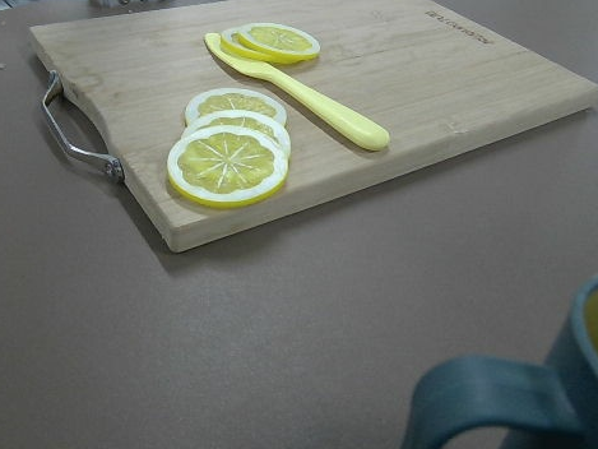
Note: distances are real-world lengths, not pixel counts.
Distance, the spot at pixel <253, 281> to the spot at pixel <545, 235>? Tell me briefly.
About 6.1in, straight-line.
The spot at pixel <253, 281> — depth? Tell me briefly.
10.4in from the camera.
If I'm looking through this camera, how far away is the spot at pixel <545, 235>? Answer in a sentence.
The depth is 12.2in.
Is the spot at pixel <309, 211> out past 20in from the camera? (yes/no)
no
